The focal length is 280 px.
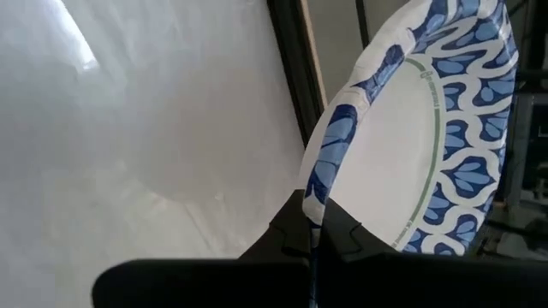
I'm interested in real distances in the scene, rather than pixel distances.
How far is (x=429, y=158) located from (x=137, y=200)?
0.657 ft

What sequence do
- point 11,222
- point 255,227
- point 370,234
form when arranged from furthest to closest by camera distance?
point 255,227
point 11,222
point 370,234

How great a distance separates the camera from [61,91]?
0.465 feet

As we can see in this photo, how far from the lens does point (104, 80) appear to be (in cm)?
15.3

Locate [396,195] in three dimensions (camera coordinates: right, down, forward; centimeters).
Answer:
(8.1, 2.8, 18.5)

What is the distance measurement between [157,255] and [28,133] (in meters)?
0.107

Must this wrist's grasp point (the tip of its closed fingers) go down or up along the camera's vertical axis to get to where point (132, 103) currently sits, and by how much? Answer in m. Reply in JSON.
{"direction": "up", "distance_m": 0.049}

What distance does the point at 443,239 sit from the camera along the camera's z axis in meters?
0.190

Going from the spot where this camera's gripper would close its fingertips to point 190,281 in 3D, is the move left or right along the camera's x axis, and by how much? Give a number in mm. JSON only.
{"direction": "left", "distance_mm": 21}

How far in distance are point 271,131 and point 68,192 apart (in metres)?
0.146

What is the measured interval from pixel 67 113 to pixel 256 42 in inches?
5.24

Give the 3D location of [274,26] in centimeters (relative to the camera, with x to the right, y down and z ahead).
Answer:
(-0.2, -10.1, 21.7)

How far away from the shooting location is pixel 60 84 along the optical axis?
141 mm

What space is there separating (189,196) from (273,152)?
8.1 cm

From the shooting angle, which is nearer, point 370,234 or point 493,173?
point 370,234

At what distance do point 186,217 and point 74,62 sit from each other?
0.388 ft

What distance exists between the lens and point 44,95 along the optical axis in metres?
0.138

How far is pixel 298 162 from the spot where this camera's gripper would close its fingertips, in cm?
15.8

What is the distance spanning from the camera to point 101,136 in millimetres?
157

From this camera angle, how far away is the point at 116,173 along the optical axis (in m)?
0.166

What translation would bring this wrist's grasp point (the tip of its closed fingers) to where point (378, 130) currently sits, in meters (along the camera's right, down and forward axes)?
(0.049, -0.032, 0.050)

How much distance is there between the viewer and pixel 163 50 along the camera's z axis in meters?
0.170

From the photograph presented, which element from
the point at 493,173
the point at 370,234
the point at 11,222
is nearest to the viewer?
the point at 370,234

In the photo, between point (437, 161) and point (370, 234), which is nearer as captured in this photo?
point (370, 234)

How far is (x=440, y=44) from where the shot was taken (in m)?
0.141

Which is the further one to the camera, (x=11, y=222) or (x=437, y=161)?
(x=437, y=161)

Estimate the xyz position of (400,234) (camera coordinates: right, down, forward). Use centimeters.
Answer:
(8.6, 5.6, 19.1)
